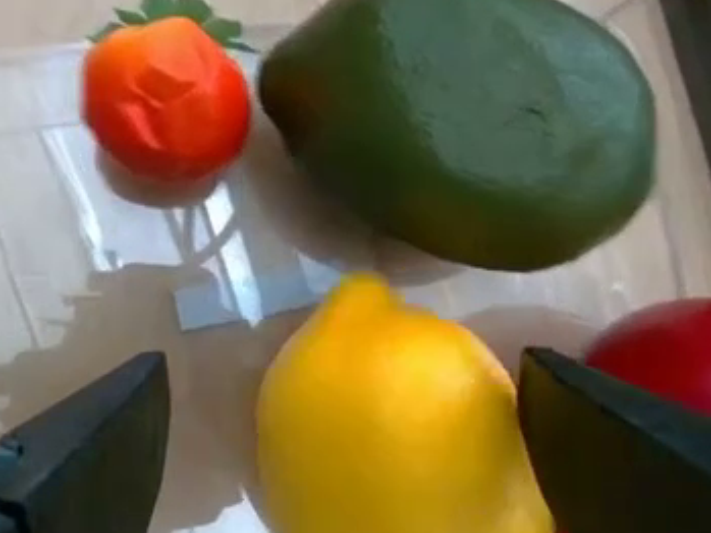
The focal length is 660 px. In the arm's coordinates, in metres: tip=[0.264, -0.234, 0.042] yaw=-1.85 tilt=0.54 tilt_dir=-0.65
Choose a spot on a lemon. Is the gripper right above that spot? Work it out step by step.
Lemon: pixel (388, 462)
Spot straight below the gripper: (334, 393)
Offset right in the picture: about 0.006 m
Offset up in the picture: about -0.011 m
Picture right, in the arm's axes = (cos(yaw), sin(yaw)) = (cos(-1.85), sin(-1.85)) = (-0.276, -0.961)
Picture up, in the arm's axes = (-sin(yaw), cos(yaw)) = (0.961, -0.276)
Move = offset right * picture right + offset up * picture up = 0.006 * (-0.276, -0.961) + (-0.011) * (0.961, -0.276) = (-0.012, -0.003) m
Target = tip + move = (0.264, -0.234) + (-0.012, -0.003) = (0.252, -0.237) m
Length of the move = sqrt((-0.012)^2 + (-0.003)^2) = 0.012 m
Lined up (within 0.02 m)? 0.012 < 0.02, so yes
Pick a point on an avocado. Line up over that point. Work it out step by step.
Avocado: pixel (469, 112)
Spot straight below the gripper: (334, 393)
Offset right in the picture: about 0.021 m
Offset up in the picture: about 0.047 m
Picture right, in the arm's axes = (cos(yaw), sin(yaw)) = (cos(-1.85), sin(-1.85)) = (-0.276, -0.961)
Picture up, in the arm's axes = (-sin(yaw), cos(yaw)) = (0.961, -0.276)
Move = offset right * picture right + offset up * picture up = 0.021 * (-0.276, -0.961) + 0.047 * (0.961, -0.276) = (0.039, -0.033) m
Target = tip + move = (0.264, -0.234) + (0.039, -0.033) = (0.303, -0.267) m
Length of the move = sqrt(0.039^2 + (-0.033)^2) = 0.051 m
Lined up already (within 0.02 m)? 0.051 >= 0.02, so no
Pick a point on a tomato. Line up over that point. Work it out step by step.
Tomato: pixel (166, 94)
Spot straight below the gripper: (334, 393)
Offset right in the picture: about -0.028 m
Offset up in the picture: about 0.052 m
Picture right, in the arm's axes = (cos(yaw), sin(yaw)) = (cos(-1.85), sin(-1.85)) = (-0.276, -0.961)
Picture up, in the arm's axes = (-sin(yaw), cos(yaw)) = (0.961, -0.276)
Move = offset right * picture right + offset up * picture up = -0.028 * (-0.276, -0.961) + 0.052 * (0.961, -0.276) = (0.058, 0.013) m
Target = tip + move = (0.264, -0.234) + (0.058, 0.013) = (0.322, -0.221) m
Length of the move = sqrt(0.058^2 + 0.013^2) = 0.059 m
Lined up already (within 0.02 m)? 0.059 >= 0.02, so no
